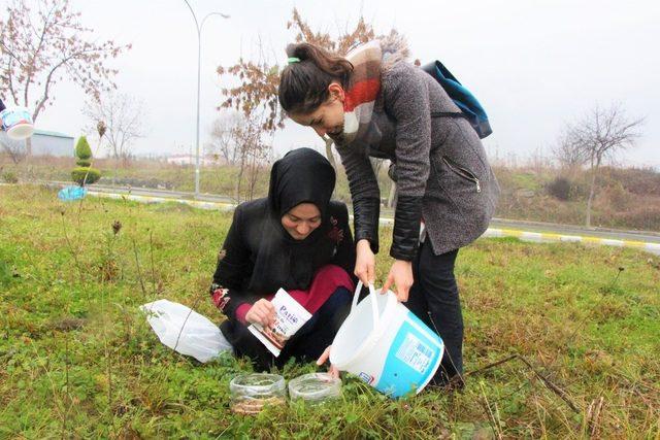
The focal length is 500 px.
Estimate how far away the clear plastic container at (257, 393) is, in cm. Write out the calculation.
Edges: (229, 393), (286, 393)
Actual size ≈ 19.1 cm
Size in pixels = 286 − 229 = 57 px
Depth = focal length × actual size / size in pixels = 500 × 19.1 / 57 = 167.5 cm
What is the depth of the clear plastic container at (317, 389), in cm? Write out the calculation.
Edges: (287, 387), (341, 387)
Actual size ≈ 18.2 cm
Size in pixels = 341 − 287 = 54 px
Depth = focal length × actual size / size in pixels = 500 × 18.2 / 54 = 168.5 cm
